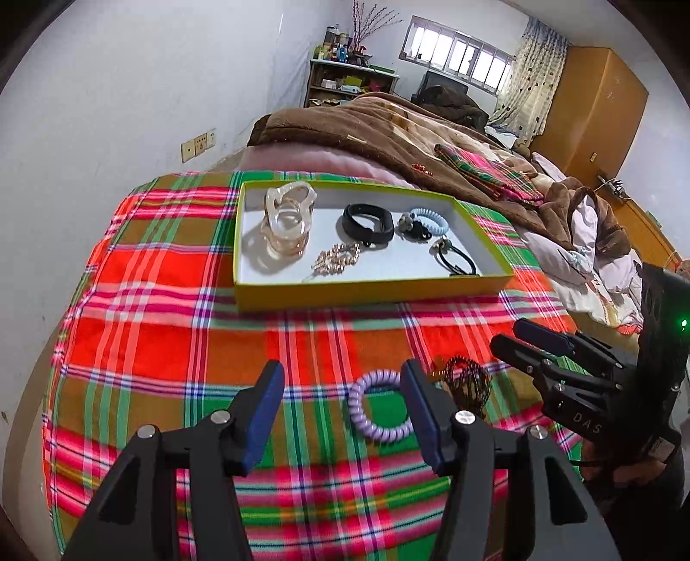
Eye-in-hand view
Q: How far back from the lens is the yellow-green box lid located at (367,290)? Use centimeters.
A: 20.1 cm
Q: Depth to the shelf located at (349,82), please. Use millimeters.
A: 1736 mm
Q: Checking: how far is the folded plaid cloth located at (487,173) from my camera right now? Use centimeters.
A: 63.6 cm
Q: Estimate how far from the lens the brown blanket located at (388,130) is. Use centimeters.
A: 60.5 cm
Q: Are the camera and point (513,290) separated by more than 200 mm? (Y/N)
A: Y
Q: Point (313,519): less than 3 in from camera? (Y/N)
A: N
